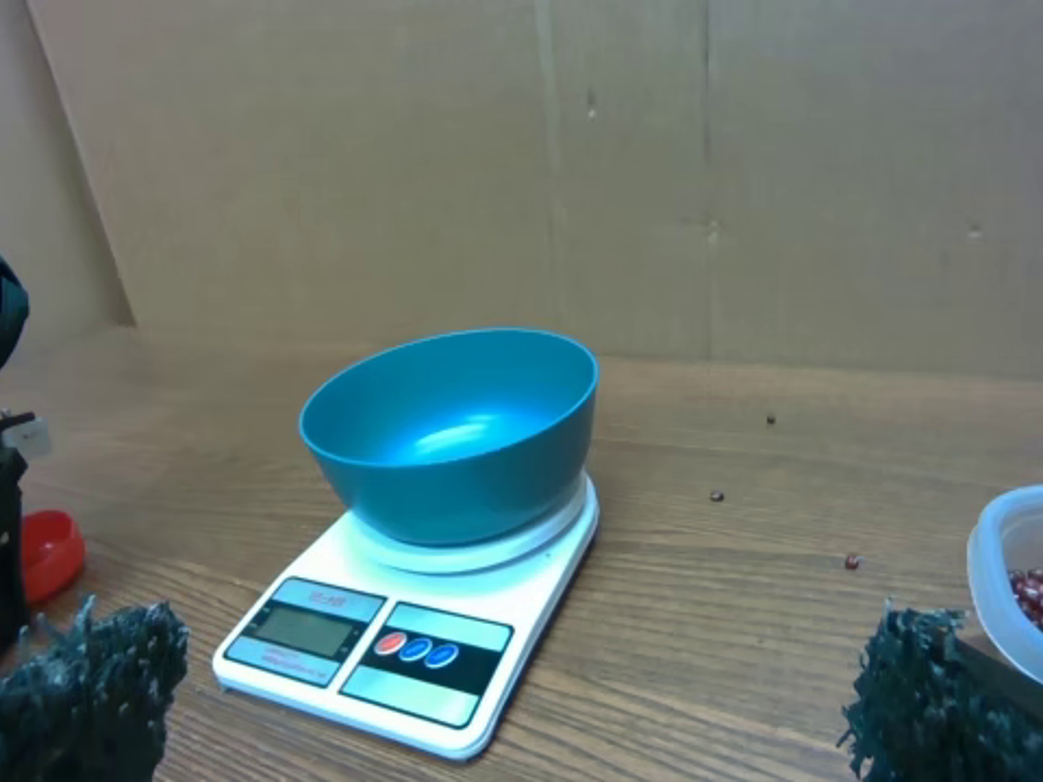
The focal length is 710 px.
Operator: To turn away from the display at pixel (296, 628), should the wrist camera pan right or left?
Robot: right
Operator: If the display slid sideways at a constant speed, which way, right or left, would get it out of the photo later?
Robot: right
